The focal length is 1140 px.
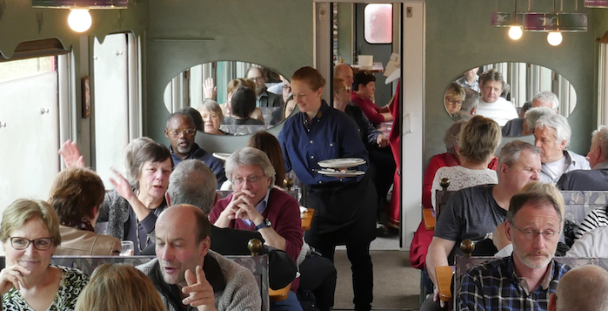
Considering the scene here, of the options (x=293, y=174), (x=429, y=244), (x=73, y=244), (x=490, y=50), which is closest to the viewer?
(x=73, y=244)

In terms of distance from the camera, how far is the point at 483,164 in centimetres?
712

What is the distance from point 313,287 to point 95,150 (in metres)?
3.10

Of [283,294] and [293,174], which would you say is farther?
[293,174]

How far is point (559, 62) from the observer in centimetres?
995

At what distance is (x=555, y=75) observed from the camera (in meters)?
10.3

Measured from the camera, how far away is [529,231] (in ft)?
14.3

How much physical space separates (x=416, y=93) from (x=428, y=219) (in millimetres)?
2940

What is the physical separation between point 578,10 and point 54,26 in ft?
15.0

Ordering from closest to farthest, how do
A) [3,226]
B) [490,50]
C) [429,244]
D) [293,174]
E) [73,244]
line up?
[3,226] < [73,244] < [429,244] < [293,174] < [490,50]

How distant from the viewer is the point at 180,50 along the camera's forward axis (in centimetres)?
1005

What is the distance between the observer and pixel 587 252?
5088 millimetres

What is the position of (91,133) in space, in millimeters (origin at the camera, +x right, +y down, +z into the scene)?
(-1539, -156, 8439)

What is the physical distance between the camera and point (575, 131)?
10061 mm

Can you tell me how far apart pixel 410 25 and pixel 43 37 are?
385 cm

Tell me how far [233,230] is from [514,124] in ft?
16.6

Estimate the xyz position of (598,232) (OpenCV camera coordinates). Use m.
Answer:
(1.34, 0.35, 5.10)

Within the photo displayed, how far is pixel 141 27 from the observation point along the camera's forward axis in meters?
9.74

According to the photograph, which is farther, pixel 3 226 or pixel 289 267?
pixel 289 267

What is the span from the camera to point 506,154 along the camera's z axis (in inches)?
229

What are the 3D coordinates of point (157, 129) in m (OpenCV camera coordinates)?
(-1.28, -0.23, 10.13)

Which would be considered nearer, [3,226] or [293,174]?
[3,226]

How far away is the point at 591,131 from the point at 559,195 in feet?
17.6
